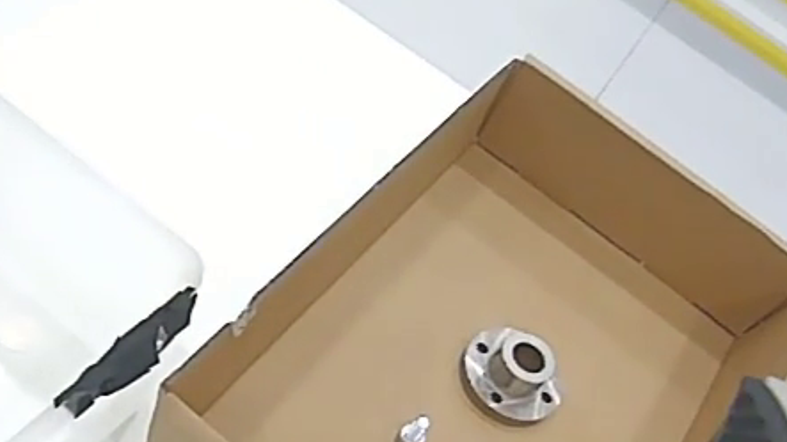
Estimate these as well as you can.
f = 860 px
If they were matching objects, which would take up more pixels in this wrist-camera shot, the black clip or the flanged metal hub? -> the black clip
For someone looking through this camera's viewfinder, is the flanged metal hub on their left or right? -> right
When the black clip is dragged toward the photo's centre, which side of it leads, left or right? -> right
To make the black clip bump the flanged metal hub by a sideways shove, should the shove go leftward or rightward, as the camera sees it? -> rightward
Does the black clip fail to be nearer the lens than the flanged metal hub? -> no
